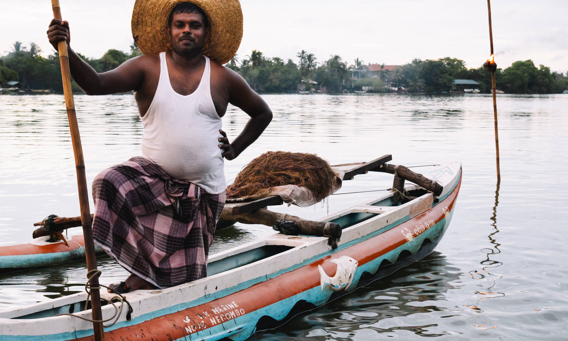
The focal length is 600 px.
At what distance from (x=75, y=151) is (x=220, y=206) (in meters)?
1.47

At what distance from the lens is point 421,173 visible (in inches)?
482

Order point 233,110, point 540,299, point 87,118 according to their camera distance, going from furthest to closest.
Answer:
point 233,110 → point 87,118 → point 540,299

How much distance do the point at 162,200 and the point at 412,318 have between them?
2.67 metres

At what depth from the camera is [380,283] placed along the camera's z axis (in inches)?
250

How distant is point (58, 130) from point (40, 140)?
4185mm

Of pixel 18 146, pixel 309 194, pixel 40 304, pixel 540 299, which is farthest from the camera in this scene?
pixel 18 146

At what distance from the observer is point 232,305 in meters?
4.40

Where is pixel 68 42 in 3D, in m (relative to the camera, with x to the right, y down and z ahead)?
(-1.14, -0.68, 3.17)

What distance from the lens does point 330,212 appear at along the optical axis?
986 cm

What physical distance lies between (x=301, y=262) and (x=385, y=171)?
303cm

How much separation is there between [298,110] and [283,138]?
23.2m

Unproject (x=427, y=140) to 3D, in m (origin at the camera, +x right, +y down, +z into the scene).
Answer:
(4.87, -1.02, 20.67)

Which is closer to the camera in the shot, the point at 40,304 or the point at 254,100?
the point at 40,304

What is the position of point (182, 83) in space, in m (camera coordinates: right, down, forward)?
(-0.67, -0.57, 3.97)

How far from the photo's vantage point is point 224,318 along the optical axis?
4.30 m

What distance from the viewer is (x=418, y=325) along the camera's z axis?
5209mm

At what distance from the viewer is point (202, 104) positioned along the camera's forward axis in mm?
3944

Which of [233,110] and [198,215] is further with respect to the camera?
[233,110]

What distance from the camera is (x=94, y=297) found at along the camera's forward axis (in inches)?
127

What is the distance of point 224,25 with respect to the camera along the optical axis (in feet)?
13.8

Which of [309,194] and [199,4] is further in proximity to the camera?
[309,194]

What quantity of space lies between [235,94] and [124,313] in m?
1.67
